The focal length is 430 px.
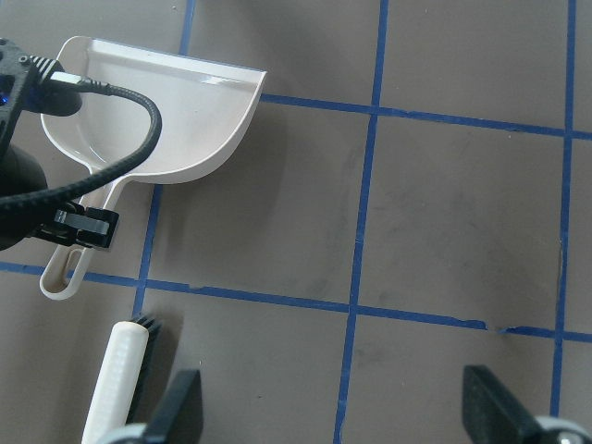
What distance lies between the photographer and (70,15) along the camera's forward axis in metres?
0.527

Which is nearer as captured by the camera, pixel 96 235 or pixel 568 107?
pixel 96 235

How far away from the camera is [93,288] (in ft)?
1.611

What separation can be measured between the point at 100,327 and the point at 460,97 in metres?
0.502

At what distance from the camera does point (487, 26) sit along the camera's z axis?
20.71 inches

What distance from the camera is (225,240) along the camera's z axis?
497 millimetres

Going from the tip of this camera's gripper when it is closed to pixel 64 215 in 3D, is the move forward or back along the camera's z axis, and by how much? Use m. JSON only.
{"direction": "forward", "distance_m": 0.158}

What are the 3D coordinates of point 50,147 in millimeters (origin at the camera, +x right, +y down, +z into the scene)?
(-300, -86, 510)

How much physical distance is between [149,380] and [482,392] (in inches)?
17.21

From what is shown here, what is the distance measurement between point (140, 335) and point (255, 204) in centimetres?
18.7

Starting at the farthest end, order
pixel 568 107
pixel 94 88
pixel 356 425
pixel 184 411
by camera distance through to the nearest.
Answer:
1. pixel 568 107
2. pixel 356 425
3. pixel 94 88
4. pixel 184 411

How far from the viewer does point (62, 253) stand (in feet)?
1.276

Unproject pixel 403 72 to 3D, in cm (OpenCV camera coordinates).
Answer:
(12.4, -17.8, 52.0)

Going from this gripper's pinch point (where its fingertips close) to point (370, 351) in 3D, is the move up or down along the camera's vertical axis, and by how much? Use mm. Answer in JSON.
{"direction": "down", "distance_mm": 89}

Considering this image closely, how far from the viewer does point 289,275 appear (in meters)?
0.493

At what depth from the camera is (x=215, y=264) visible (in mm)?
495

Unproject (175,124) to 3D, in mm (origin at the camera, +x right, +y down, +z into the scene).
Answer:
(-149, -111, 503)

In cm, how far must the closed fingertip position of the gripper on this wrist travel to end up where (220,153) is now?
32.0

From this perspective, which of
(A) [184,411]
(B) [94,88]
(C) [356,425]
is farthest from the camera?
(C) [356,425]

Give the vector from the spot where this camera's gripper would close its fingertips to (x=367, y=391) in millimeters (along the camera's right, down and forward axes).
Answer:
(63, 134, 320)

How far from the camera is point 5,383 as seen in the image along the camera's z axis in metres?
0.481

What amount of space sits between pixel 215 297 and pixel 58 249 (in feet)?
0.563

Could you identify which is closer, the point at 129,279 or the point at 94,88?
the point at 94,88

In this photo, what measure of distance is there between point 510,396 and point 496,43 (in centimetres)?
51.4

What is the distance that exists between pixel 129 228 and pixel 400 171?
32.6 cm

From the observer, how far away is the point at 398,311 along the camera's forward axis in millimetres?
489
